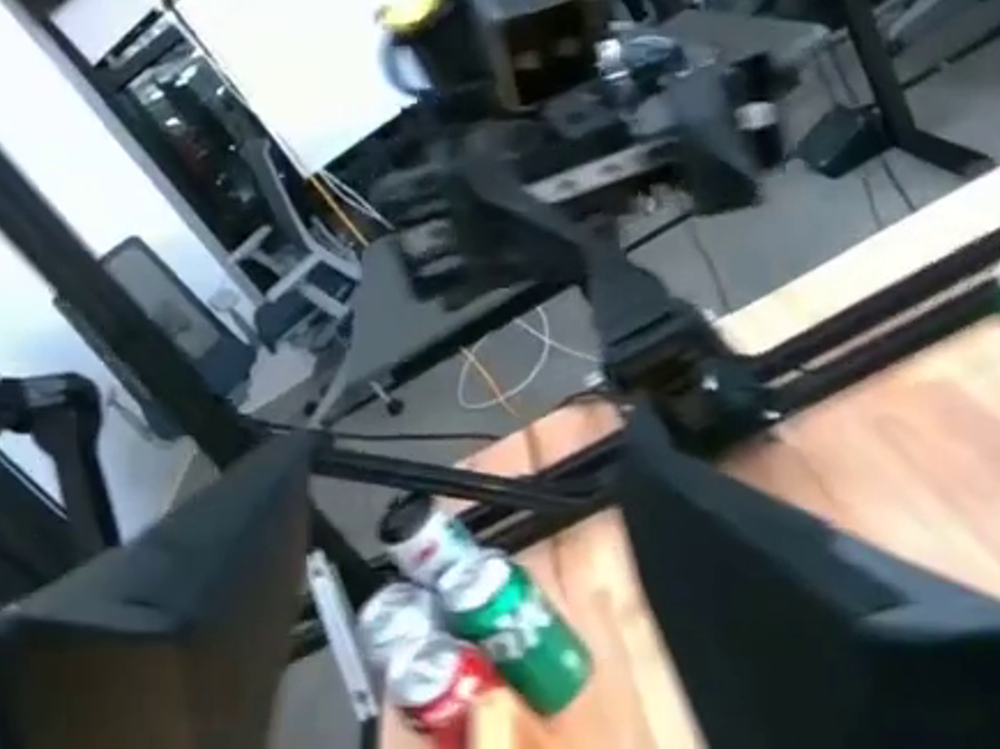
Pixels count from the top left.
- Camera view: the green can at column 503, row 614 left or right of the gripper?
- Right
- Say how far the tool tip is from the red can at column 441, row 676. I need it in millimeters.
- 421 millimetres
- How far is the green can at column 503, row 614 from where the picture was taken in millimeters?
- 510 millimetres
